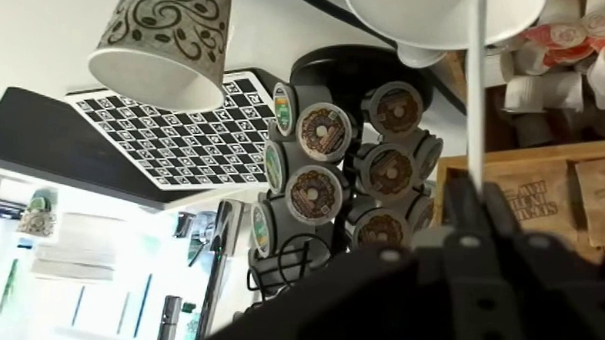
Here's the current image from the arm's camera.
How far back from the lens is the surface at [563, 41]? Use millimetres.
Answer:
about 388 mm
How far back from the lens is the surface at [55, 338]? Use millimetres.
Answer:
about 2652 mm
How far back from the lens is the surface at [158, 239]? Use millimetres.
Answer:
about 1674 mm
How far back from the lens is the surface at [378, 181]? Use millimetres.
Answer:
about 477 mm
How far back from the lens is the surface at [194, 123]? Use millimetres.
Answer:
about 715 mm
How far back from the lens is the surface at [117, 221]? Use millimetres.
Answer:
about 1708 mm
